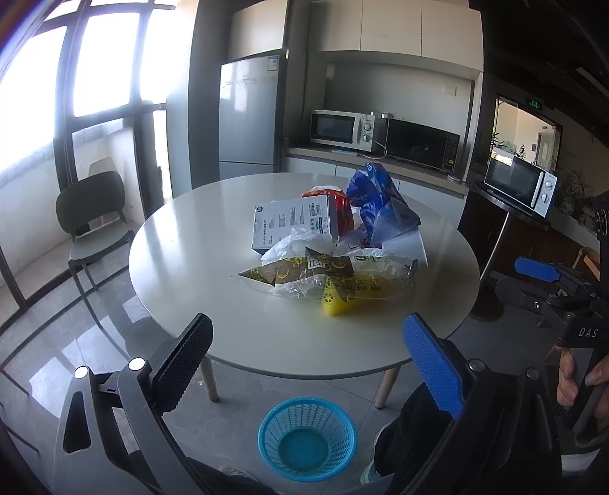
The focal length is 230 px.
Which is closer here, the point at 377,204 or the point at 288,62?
the point at 377,204

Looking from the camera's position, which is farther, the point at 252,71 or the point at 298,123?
the point at 298,123

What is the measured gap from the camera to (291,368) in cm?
20.3

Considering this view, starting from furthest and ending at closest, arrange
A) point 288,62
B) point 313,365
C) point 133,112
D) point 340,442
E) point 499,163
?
point 133,112 > point 288,62 > point 499,163 > point 340,442 > point 313,365

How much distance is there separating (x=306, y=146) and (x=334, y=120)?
25.5 centimetres

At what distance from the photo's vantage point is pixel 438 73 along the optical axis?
1.12 m

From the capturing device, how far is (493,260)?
1168 millimetres

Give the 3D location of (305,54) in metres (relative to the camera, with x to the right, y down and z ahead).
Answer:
(-0.019, -1.385, 1.210)

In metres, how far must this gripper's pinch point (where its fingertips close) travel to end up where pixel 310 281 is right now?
0.10

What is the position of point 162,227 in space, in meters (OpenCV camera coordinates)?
(-0.310, -0.052, 0.427)

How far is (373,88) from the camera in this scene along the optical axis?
1.42 m

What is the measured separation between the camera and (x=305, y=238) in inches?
10.99

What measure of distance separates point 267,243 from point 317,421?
2.199ft

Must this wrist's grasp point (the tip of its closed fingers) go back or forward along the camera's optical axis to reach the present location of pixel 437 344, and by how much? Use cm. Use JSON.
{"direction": "back", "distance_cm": 5.2}

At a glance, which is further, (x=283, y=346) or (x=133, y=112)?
(x=133, y=112)

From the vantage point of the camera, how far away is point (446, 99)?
1.20 meters

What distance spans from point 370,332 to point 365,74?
1.89 metres

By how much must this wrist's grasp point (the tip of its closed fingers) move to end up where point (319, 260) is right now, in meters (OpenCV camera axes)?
(0.012, -0.026, 0.116)

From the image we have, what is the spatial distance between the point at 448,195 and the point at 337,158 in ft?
2.23

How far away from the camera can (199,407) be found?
2.314 feet

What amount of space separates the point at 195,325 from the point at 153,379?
35 millimetres

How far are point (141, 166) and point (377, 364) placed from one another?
2197 mm

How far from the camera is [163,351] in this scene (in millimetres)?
75

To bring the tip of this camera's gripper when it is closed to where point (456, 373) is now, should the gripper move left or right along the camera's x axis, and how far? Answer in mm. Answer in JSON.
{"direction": "right", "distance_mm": 53}

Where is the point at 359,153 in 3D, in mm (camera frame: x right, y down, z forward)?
(321, -617, 1350)

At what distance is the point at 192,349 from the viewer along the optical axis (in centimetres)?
8.7

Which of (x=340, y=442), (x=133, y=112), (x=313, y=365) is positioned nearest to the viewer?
(x=313, y=365)
